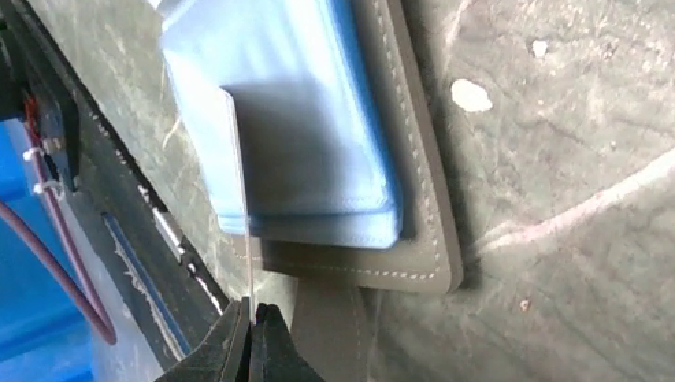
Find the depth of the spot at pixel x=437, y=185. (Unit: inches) 4.4 inches, roughly.
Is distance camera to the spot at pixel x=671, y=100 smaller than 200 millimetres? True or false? true
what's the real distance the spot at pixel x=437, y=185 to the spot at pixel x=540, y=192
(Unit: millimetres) Somewhere around 18 millimetres.
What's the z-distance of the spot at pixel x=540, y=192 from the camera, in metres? About 0.100 metres.
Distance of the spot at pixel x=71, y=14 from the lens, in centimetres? 29.0 centimetres.
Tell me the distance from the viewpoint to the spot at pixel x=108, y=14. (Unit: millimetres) The spot at pixel x=108, y=14 sits about 244 millimetres away.
